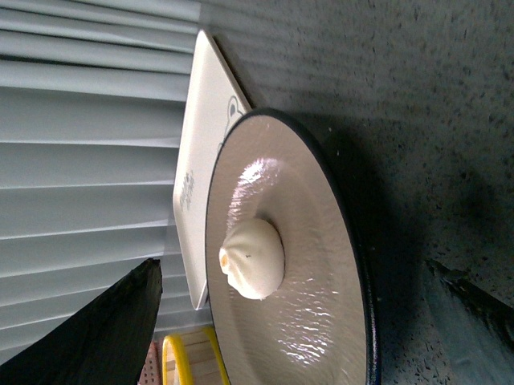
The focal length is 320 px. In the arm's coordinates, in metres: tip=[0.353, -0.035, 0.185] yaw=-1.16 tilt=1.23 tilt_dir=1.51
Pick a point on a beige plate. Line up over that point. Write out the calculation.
Beige plate: pixel (300, 336)
Where the gripper would land: (463, 247)
Gap right in the image ≈ -0.096 m
Gap up in the image ≈ -0.083 m
Image right, in the arm's axes = (cos(yaw), sin(yaw)) = (cos(-1.16), sin(-1.16)) = (0.399, -0.917)
Image up, in the arm's axes = (-sin(yaw), cos(yaw)) = (0.917, 0.399)
Move = gap right · image right + gap up · image up = -0.096 · (0.399, -0.917) + (-0.083) · (0.917, 0.399) = (-0.114, 0.055) m
Target = tip + move = (0.353, -0.035) + (-0.114, 0.055) = (0.239, 0.020) m
Distance to move = √((-0.114)² + 0.055²) = 0.127 m
Already lined up (within 0.02 m)? 0.127 ≥ 0.02, so no
